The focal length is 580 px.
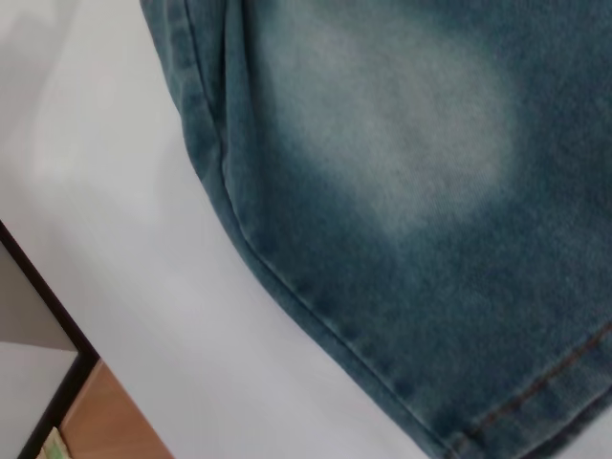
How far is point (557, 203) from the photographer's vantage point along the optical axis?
0.702 feet

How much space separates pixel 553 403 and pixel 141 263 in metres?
0.238

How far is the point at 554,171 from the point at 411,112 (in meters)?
0.070

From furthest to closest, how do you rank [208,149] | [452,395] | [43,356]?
[43,356] → [208,149] → [452,395]

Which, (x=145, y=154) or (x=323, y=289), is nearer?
(x=323, y=289)

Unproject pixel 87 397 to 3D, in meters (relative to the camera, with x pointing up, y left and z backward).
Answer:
(-0.343, 0.462, -1.203)

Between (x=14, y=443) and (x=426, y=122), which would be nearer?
(x=426, y=122)

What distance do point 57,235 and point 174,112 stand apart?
0.404 ft

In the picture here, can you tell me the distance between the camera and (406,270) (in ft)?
0.790

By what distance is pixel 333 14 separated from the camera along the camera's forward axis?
30.5cm

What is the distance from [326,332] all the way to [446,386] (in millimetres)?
59

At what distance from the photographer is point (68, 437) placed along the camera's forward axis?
47.19 inches

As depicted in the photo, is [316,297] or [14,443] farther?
[14,443]

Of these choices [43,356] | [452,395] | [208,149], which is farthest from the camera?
[43,356]

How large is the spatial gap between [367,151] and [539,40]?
0.084m

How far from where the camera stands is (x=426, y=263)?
23.6 centimetres

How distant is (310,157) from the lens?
0.288 metres

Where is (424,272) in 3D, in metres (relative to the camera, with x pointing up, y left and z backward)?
(-0.017, -0.046, -0.236)

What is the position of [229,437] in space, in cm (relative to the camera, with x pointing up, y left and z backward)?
(-9.7, 3.9, -27.2)

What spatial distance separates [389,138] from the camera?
0.867ft

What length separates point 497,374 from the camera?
0.207 meters

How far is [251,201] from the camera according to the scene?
30.1cm

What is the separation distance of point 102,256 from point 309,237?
16.0 cm
